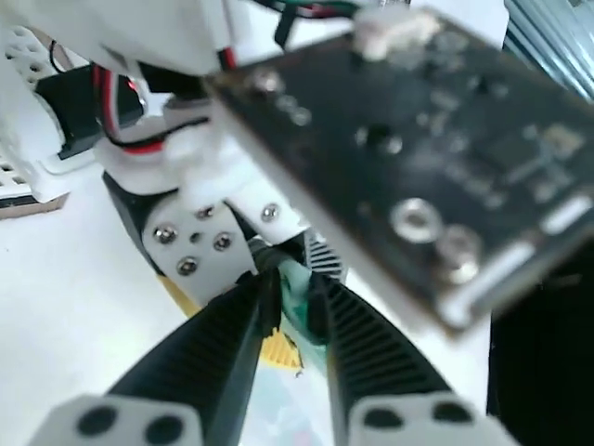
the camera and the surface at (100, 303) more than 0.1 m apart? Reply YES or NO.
YES.
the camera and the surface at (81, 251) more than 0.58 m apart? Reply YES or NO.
NO.
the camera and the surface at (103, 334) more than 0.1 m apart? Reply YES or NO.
YES.
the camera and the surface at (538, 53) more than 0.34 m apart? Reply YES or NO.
YES.
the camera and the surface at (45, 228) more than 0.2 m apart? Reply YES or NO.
YES.
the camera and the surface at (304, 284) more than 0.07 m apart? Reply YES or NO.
YES.
